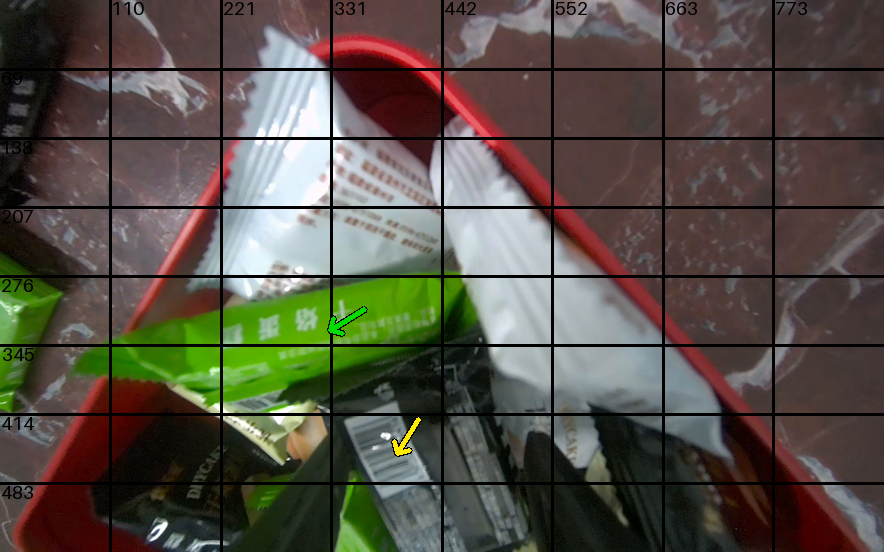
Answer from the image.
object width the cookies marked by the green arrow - 2 cm
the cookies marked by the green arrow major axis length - 7 cm
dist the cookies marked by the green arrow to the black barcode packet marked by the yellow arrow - 4 cm
